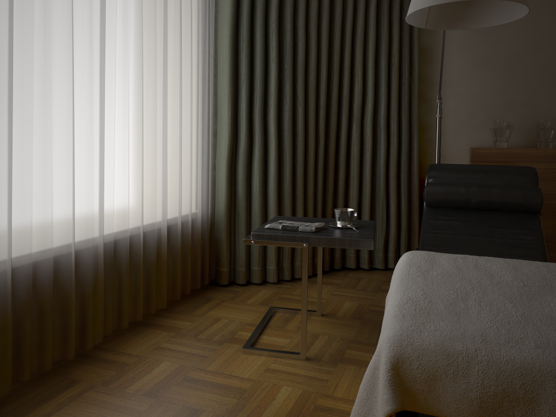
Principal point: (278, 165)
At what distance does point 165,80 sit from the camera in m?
2.43

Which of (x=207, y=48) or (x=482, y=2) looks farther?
(x=207, y=48)

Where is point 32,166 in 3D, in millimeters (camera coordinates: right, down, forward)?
(-876, 6, 1710)

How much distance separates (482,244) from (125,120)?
1796mm

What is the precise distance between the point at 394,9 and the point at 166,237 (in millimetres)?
2239

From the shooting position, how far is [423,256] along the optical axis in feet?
5.59

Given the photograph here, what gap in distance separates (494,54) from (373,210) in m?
1.45

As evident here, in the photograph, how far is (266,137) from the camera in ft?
9.99

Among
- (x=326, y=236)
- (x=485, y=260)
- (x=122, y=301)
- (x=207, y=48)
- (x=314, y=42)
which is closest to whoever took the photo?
(x=485, y=260)

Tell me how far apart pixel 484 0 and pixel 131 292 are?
6.73ft

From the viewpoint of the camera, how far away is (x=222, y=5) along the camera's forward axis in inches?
115

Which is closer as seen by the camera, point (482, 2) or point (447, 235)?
point (482, 2)

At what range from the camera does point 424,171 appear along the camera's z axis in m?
3.72

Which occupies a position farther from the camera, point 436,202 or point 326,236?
point 436,202

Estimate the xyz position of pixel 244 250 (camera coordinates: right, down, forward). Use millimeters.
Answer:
(-212, 529, 2995)

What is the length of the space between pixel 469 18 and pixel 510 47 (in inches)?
65.6

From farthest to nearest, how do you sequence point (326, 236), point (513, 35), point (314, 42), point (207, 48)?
point (513, 35) > point (314, 42) > point (207, 48) > point (326, 236)

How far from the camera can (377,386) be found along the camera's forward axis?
136cm

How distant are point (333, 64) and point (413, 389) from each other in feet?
7.68

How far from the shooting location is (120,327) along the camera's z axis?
2.20 m

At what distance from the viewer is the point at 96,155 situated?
2006 mm

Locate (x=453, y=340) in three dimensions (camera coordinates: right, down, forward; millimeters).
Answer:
(482, 481, 1316)

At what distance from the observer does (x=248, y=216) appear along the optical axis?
3067 millimetres
